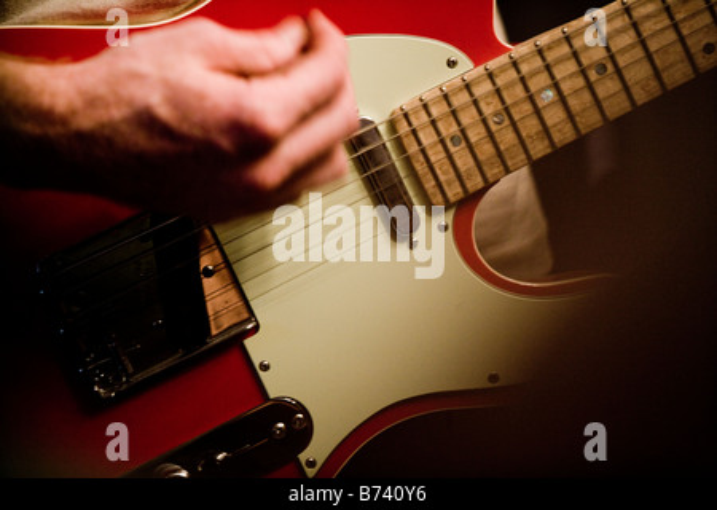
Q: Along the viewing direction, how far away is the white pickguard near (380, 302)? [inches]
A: 12.1 in
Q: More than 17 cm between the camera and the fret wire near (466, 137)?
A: Yes
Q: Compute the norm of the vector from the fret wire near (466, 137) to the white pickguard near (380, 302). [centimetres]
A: 9.9 cm
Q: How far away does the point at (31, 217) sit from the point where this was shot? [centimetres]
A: 28.2 cm
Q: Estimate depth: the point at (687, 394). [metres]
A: 0.371 m
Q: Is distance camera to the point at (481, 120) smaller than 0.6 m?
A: Yes
